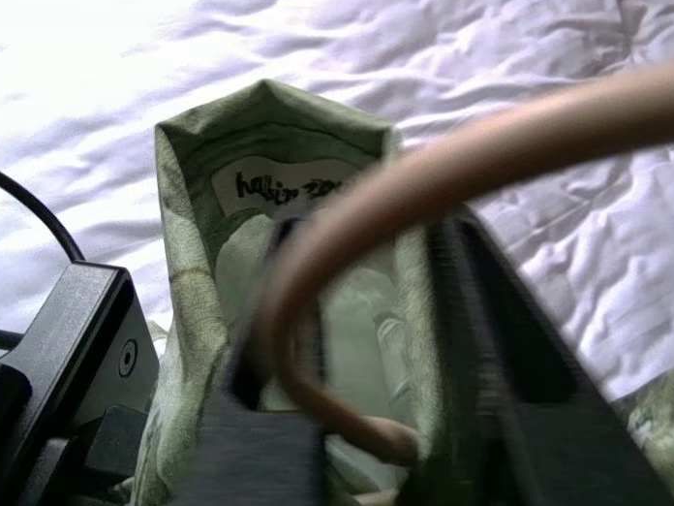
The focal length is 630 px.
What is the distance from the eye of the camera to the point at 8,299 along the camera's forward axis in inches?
20.62

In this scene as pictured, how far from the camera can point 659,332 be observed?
0.56 metres

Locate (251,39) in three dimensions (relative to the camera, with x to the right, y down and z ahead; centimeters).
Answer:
(-9.2, -22.6, 64.8)

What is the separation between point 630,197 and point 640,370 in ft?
0.57

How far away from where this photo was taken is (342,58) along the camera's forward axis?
25.52 inches

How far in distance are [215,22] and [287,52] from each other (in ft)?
0.28

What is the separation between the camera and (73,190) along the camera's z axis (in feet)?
1.85

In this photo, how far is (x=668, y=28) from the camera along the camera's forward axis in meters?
0.71

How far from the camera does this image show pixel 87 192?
0.57 metres

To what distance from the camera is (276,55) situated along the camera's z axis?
64.3 centimetres

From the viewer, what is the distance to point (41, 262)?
53.8cm

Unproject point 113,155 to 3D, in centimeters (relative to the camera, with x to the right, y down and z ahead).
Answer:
(-21.3, -9.3, 58.2)

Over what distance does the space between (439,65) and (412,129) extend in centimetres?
8.9

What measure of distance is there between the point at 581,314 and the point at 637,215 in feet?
0.41

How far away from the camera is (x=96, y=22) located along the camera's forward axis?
25.03 inches

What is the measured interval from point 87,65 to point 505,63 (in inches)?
17.20

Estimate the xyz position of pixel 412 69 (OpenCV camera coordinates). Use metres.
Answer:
(0.079, -0.195, 0.651)
